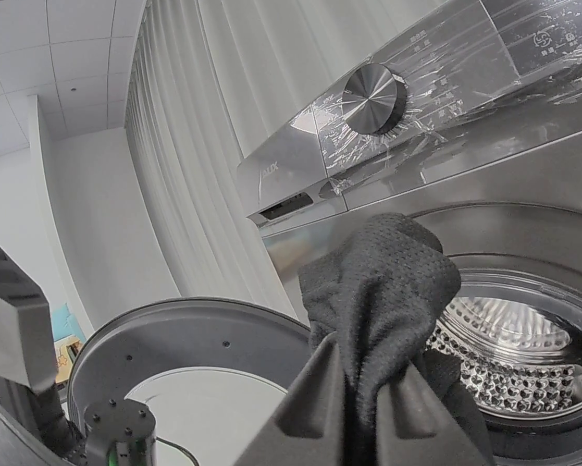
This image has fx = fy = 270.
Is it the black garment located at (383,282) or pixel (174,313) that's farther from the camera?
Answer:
pixel (174,313)
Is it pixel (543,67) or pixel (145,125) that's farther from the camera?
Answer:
pixel (145,125)
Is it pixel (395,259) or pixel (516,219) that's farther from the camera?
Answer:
pixel (516,219)
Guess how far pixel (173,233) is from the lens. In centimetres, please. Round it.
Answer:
288 cm
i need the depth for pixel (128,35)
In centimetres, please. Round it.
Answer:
221 cm
